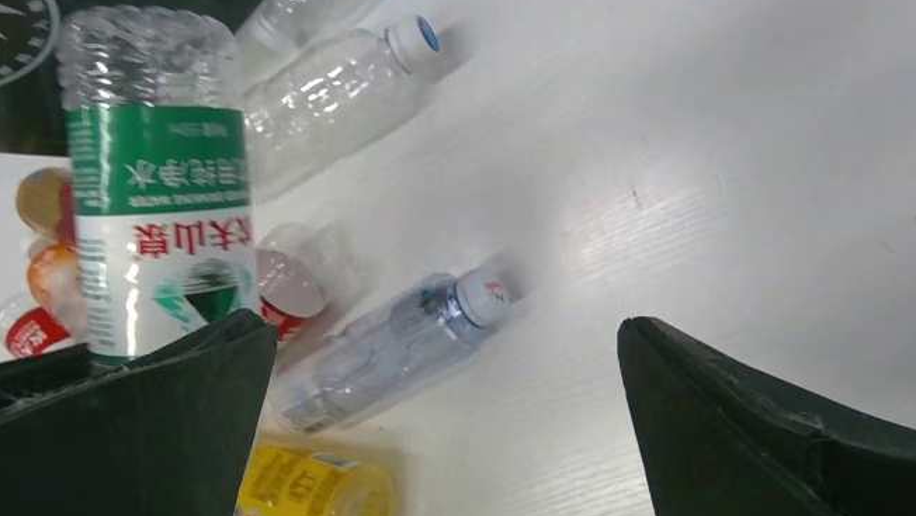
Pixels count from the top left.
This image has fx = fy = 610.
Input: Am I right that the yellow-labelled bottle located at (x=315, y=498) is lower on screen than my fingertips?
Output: Yes.
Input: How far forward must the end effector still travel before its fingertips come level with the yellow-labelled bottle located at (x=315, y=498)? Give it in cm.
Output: That'd be 4.2 cm.
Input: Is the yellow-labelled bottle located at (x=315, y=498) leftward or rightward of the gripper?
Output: For the yellow-labelled bottle located at (x=315, y=498), it's left.
